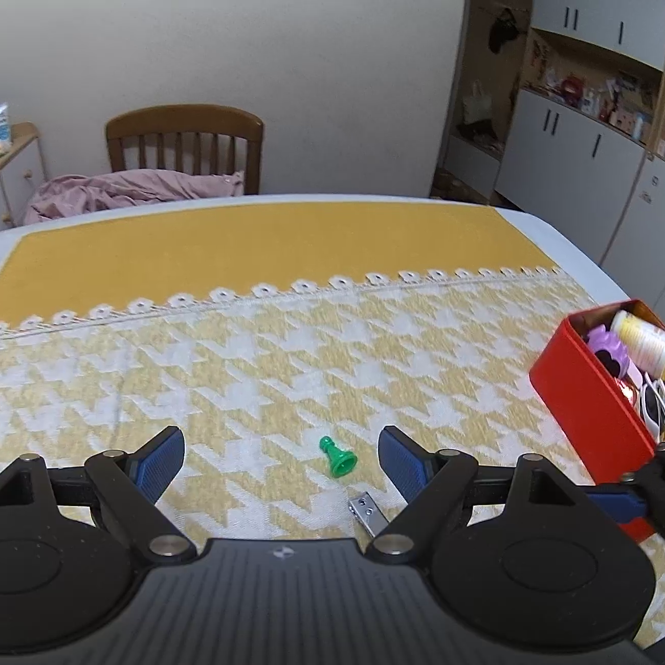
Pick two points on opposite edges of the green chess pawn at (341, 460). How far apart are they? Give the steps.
Actual size ~ 2.2 cm
Opposite edges: (332, 439), (347, 473)
Size in pixels = sqrt((347 - 332)**2 + (473 - 439)**2) = 37 px
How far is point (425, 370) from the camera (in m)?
0.27
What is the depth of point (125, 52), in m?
0.72
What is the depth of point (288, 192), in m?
1.15
